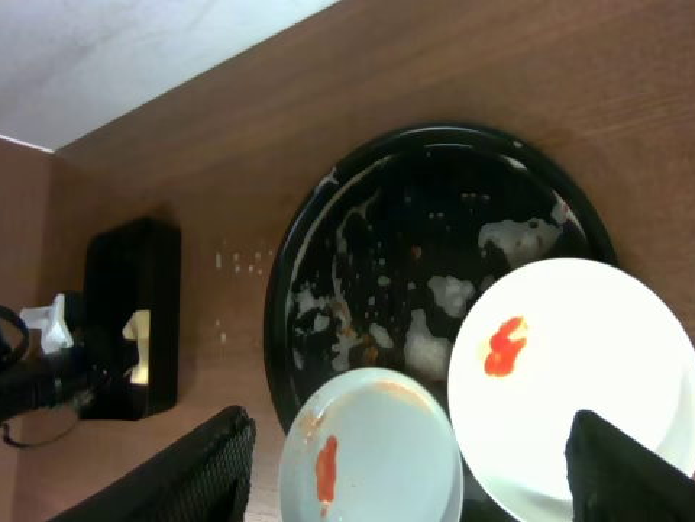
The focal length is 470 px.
[INFO] nearest to gripper (the round black tray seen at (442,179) | the white plate seen at (605,363)): white plate
